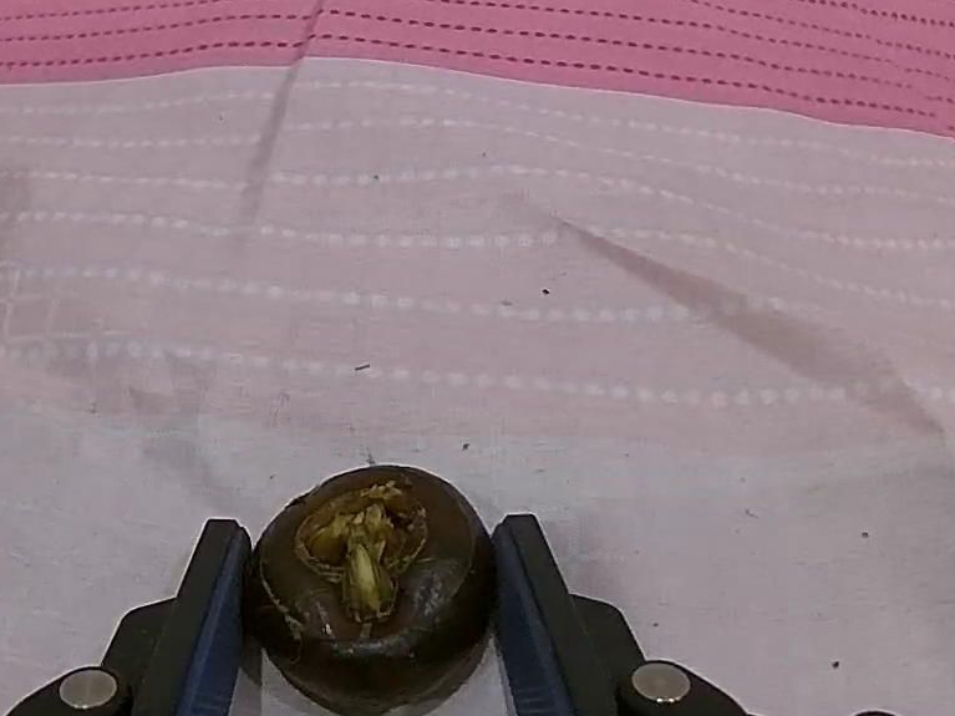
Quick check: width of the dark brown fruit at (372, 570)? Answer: Approx. 3.7 centimeters
